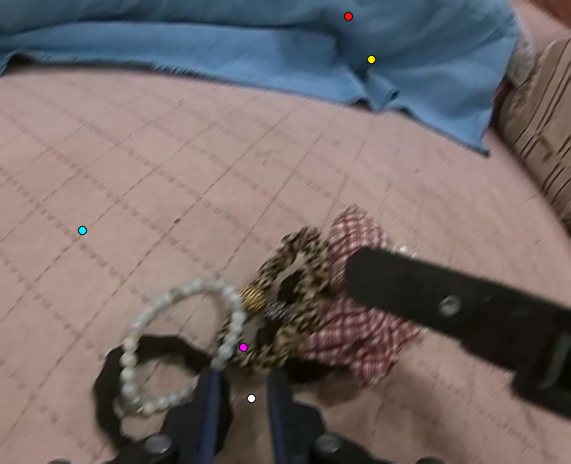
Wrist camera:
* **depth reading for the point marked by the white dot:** 5.1 in
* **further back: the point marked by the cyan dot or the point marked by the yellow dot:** the point marked by the yellow dot
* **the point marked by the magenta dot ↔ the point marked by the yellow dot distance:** 16.1 in
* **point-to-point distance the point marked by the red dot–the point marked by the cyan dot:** 13.9 in
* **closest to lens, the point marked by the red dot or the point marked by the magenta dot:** the point marked by the magenta dot
